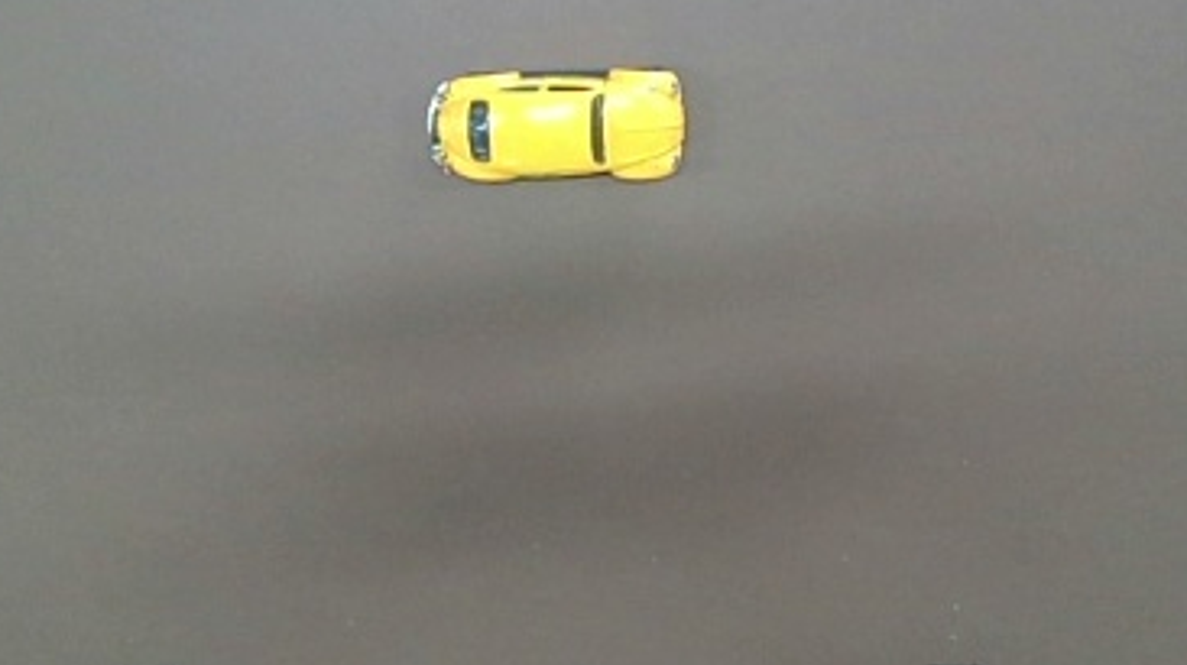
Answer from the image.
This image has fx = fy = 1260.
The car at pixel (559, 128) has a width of five centimetres.
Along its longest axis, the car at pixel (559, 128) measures eleven centimetres.
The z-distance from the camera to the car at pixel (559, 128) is fifty-three centimetres.
